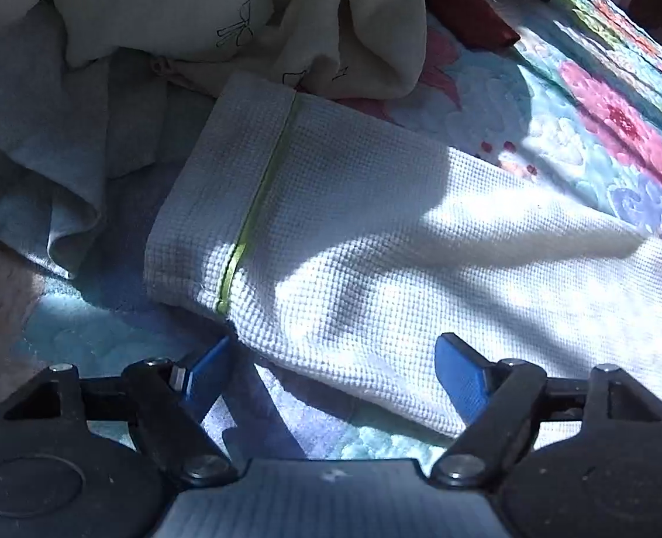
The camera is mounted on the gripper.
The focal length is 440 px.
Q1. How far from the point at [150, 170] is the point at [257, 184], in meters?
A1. The point at [257, 184] and the point at [150, 170] sit about 0.051 meters from each other.

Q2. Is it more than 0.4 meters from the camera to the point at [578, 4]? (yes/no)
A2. Yes.

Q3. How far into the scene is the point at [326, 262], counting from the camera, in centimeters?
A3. The camera sees the point at [326, 262] at a depth of 17.2 centimeters.

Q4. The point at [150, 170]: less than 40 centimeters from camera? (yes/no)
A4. Yes.

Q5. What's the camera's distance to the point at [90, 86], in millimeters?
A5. The depth of the point at [90, 86] is 162 millimeters.

